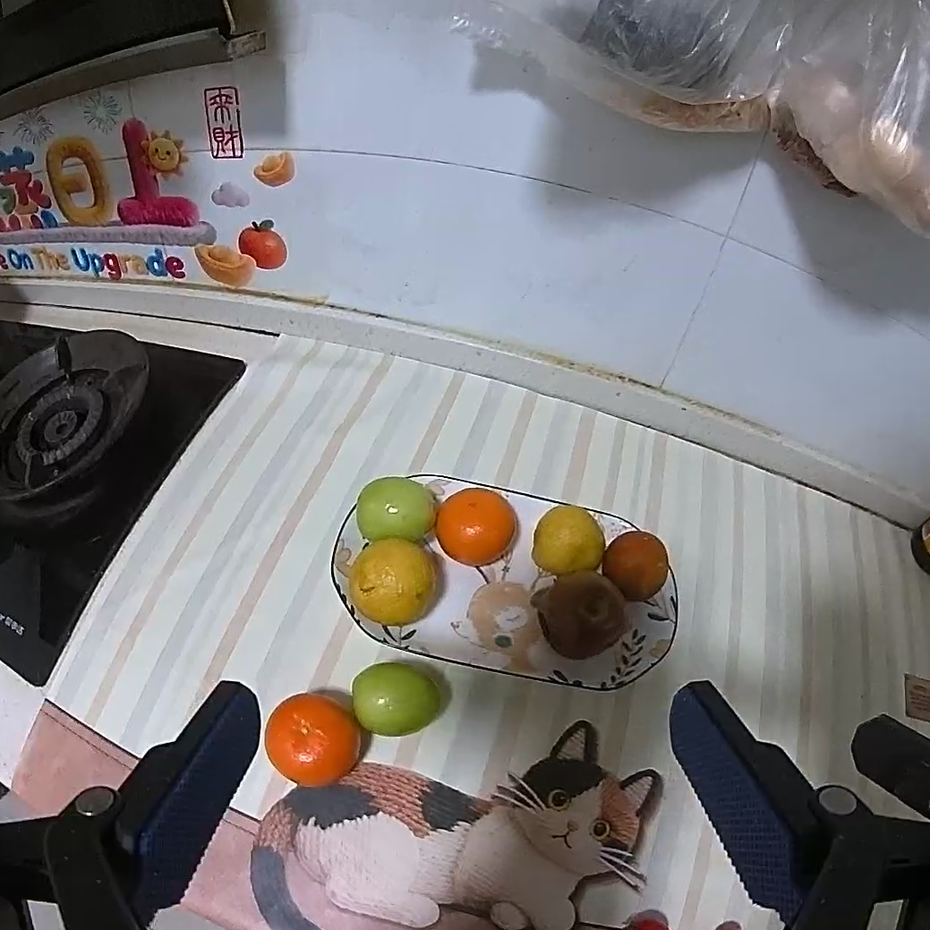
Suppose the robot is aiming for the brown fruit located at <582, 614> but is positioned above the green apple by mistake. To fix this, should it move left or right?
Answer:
right
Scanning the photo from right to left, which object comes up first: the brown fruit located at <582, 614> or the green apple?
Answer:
the brown fruit
